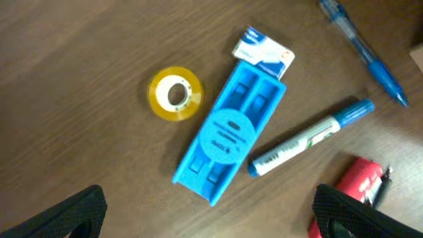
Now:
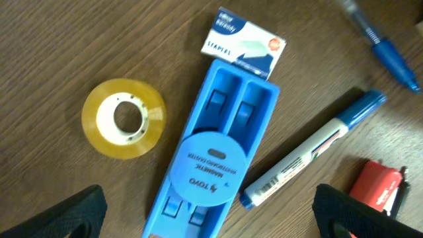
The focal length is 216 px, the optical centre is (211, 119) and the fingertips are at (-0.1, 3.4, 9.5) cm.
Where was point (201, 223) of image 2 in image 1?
[215, 181]
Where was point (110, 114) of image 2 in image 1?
[167, 89]
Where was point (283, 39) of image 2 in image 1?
[293, 52]
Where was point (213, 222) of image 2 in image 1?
[224, 179]
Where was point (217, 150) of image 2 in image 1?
[234, 122]
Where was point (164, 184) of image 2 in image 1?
[194, 143]
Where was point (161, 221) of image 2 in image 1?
[187, 174]
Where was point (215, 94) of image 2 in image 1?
[240, 86]
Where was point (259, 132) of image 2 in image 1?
[266, 116]
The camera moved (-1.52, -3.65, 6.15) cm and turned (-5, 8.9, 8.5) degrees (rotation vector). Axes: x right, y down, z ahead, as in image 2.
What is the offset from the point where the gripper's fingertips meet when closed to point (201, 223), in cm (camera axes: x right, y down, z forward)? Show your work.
In image 1: (215, 181)
Lens distortion: small
Corrected for the turn = (215, 181) rotated by (5, -8.9, -8.5) degrees = (189, 163)
Parallax in y = 163 - 223 = -60 px
Pixels from centre = 163 - 119 = 44 px
Depth = (focal length · move down - pixels from centre · move ahead) / parallax = (216 · (-3.65) - 44 · 6.15) / (-60) = (-788.4 - 270.6) / (-60) = -1059 / (-60) = 17.6 cm
Right of the camera = (x - centre x) · depth / focal length = (201 - 211) · 17.6 / 216 = -0.8 cm
Down from the camera = (y - centre y) · depth / focal length = (223 - 119) · 17.6 / 216 = 8.5 cm
From the fingertips = (right, down, depth) - fingertips = (-0.8, 8.5, 17.6) - (-0.1, 3.4, 9.5) = (-0.7, 5.1, 8.1) cm
Is that point where the fingertips would close? no
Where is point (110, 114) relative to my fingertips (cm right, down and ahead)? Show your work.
In image 1: (167, 89)
Lens distortion: small
Corrected for the turn = (167, 89) rotated by (5, -8.9, -8.5) degrees = (124, 78)
Parallax in y = 78 - 114 = -36 px
Pixels from centre = 78 - 119 = -41 px
Depth = (focal length · move down - pixels from centre · move ahead) / parallax = (216 · (-3.65) - (-41) · 6.15) / (-36) = (-788.4 - (-252.15)) / (-36) = -536.25 / (-36) = 14.9 cm
Right of the camera = (x - centre x) · depth / focal length = (110 - 211) · 14.9 / 216 = -7.0 cm
Down from the camera = (y - centre y) · depth / focal length = (114 - 119) · 14.9 / 216 = -0.3 cm
From the fingertips = (right, down, depth) - fingertips = (-7.0, -0.3, 14.9) - (-0.1, 3.4, 9.5) = (-6.9, -3.7, 5.4) cm
Is that point where the fingertips would close? no
